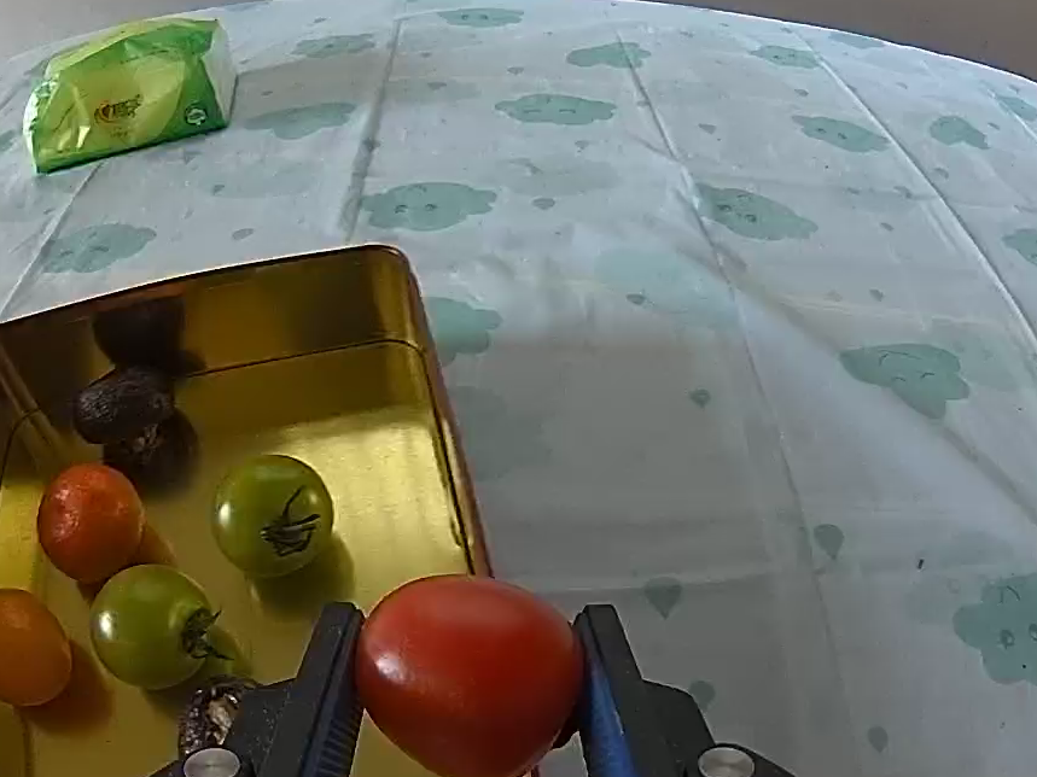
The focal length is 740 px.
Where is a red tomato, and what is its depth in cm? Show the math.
Location: (465, 664)
Opposite edges: (376, 608), (557, 735)
Span in the image = sqrt((557 - 376)^2 + (735 - 608)^2) = 221 px
True span: about 3.2 cm
Distance = focal length * true span / span in the image = 740 * 3.2 / 221 = 10.7 cm
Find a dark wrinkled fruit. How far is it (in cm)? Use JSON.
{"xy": [123, 403], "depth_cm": 24.1}
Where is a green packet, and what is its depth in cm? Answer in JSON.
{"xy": [150, 81], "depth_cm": 39.0}
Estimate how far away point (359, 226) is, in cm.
34.6
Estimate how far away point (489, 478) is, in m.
0.251
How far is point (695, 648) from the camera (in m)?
0.209
